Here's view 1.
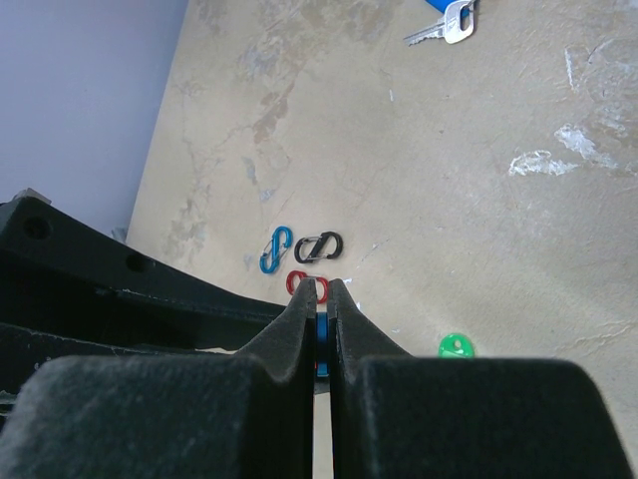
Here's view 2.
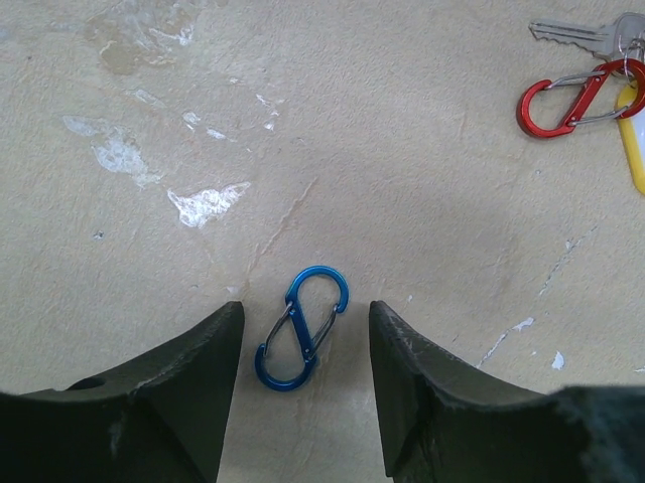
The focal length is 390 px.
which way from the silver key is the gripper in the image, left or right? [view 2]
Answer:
left
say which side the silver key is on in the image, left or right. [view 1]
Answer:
right
